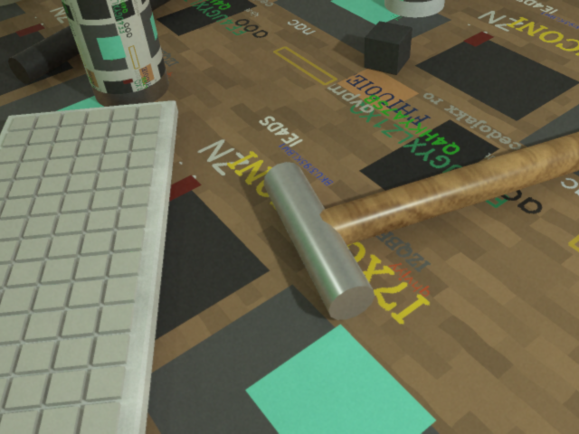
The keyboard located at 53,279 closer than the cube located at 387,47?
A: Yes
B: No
A

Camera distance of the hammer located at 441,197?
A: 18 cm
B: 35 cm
B

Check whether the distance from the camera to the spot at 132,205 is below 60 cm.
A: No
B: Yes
B

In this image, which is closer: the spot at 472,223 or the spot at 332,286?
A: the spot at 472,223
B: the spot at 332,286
B

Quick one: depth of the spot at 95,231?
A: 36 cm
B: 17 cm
A

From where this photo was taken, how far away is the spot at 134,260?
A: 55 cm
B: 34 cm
B

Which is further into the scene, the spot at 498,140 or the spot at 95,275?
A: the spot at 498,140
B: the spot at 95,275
A

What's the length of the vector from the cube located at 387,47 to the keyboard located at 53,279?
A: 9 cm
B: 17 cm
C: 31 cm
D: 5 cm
C

